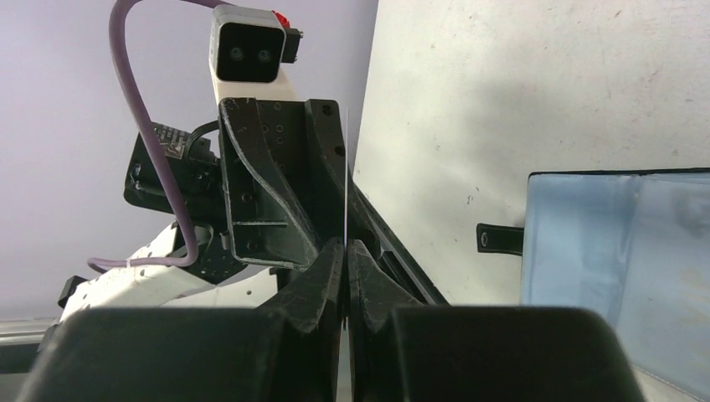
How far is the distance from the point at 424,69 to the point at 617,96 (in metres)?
0.26

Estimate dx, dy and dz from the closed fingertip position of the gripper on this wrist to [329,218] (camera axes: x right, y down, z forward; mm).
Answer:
(-10, -8, 66)

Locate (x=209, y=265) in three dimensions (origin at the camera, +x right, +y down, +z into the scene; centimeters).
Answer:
(-13.7, 6.2, 34.8)

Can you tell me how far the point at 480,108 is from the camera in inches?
12.99

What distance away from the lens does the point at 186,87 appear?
2.007 feet

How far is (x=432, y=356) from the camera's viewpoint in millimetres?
31

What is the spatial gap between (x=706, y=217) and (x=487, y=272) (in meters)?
0.17

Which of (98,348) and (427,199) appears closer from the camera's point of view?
(98,348)

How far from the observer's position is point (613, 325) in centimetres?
19.6

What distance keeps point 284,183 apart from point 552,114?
192 mm

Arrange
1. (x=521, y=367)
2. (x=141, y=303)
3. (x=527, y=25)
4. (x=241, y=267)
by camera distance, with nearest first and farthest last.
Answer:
(x=521, y=367) < (x=527, y=25) < (x=241, y=267) < (x=141, y=303)

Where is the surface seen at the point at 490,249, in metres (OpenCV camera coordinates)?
(0.102, 0.037, 0.269)

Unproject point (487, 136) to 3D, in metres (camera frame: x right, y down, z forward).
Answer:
(0.119, -0.056, 0.318)

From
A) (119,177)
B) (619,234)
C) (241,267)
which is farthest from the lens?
(119,177)

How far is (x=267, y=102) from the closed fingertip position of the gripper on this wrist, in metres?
0.13

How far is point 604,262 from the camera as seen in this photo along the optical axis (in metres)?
0.20

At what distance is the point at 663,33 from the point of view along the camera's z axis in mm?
185

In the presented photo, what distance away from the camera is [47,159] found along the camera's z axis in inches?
23.44

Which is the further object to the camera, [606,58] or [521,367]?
[606,58]

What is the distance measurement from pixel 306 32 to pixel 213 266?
1.499 feet

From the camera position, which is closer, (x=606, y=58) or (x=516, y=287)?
(x=606, y=58)

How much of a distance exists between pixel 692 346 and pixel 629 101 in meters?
0.13

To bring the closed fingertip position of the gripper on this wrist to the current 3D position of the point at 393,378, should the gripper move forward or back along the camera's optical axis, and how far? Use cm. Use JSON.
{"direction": "back", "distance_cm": 11.5}

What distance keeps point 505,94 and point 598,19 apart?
0.278ft

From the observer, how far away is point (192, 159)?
281mm

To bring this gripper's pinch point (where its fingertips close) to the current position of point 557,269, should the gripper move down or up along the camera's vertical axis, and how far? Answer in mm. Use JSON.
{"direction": "down", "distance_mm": 26}

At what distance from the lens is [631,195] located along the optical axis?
19.0 cm
